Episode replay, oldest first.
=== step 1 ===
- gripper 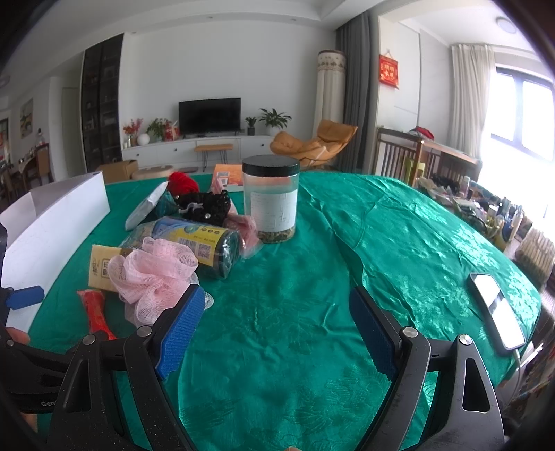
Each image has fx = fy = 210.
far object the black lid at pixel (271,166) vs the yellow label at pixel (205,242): the black lid
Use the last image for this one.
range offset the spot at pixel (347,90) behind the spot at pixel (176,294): 81.2 in
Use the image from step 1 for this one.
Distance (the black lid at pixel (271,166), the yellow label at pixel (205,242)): 4.9 in
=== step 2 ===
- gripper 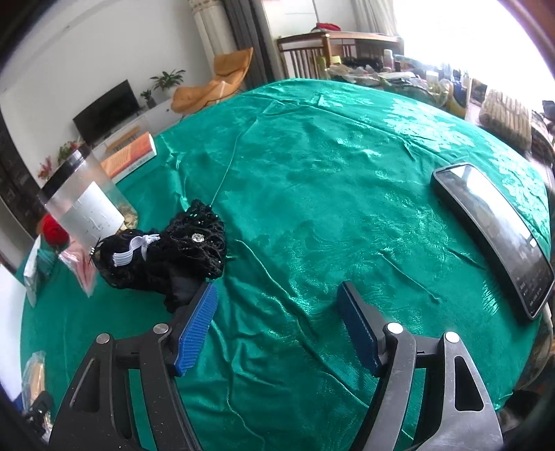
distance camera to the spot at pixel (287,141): 9.9 in
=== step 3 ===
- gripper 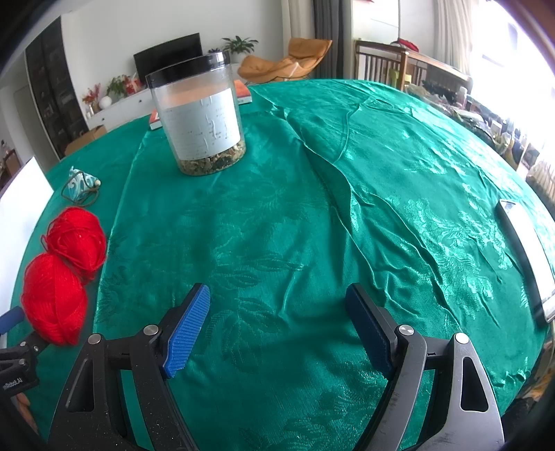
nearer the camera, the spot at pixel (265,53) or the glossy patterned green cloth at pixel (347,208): the glossy patterned green cloth at pixel (347,208)
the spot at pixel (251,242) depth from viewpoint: 5.7 in
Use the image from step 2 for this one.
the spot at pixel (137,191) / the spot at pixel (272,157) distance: 8.1 in
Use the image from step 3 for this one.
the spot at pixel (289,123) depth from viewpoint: 10.5 in
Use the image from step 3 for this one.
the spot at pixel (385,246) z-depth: 5.3 in
